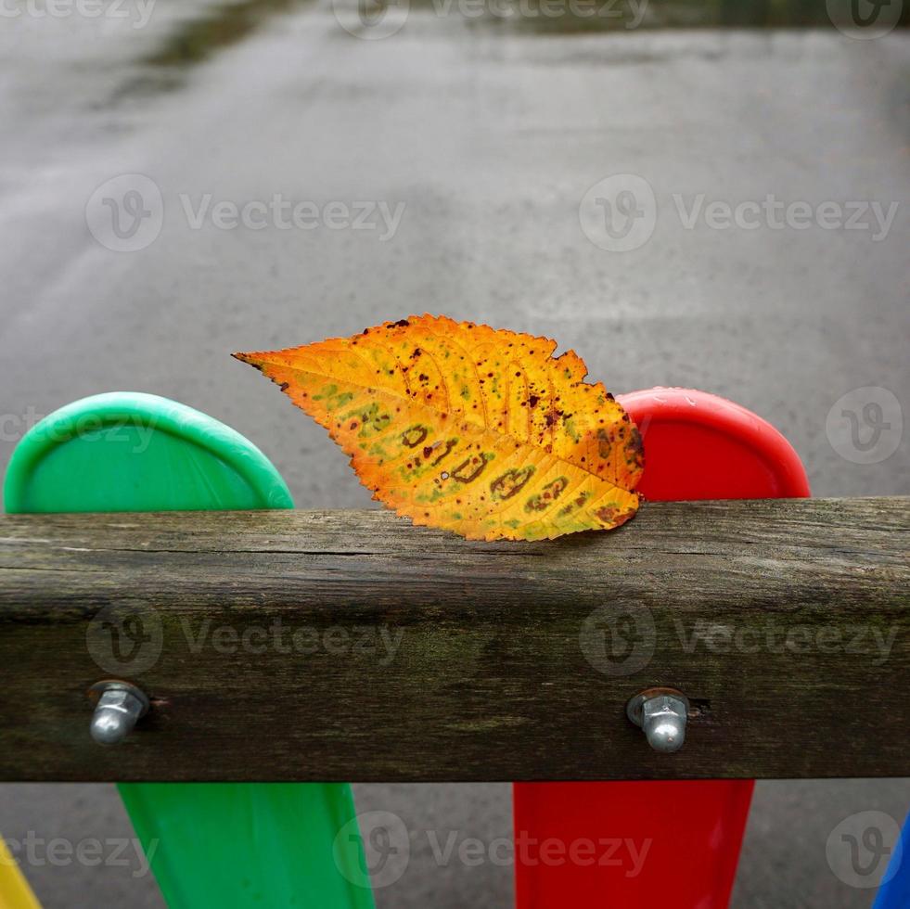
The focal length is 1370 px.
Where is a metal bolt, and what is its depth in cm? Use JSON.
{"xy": [660, 717], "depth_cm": 32.8}
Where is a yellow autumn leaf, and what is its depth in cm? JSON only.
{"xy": [470, 427], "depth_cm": 32.6}
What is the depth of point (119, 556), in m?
0.34
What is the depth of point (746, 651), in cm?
32.9
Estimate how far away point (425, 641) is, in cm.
33.0
